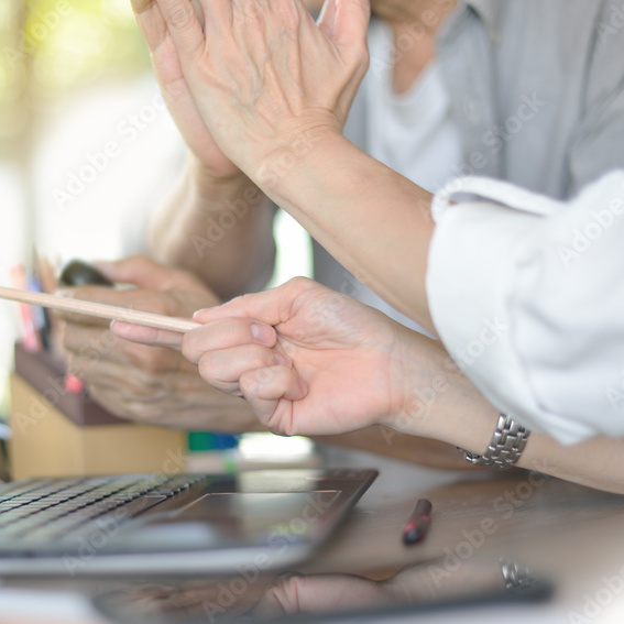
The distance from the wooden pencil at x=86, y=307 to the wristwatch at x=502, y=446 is 25.1 cm.
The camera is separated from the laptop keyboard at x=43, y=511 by 56.1 cm.
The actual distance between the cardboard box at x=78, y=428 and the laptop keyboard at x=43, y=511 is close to 26.3 cm.
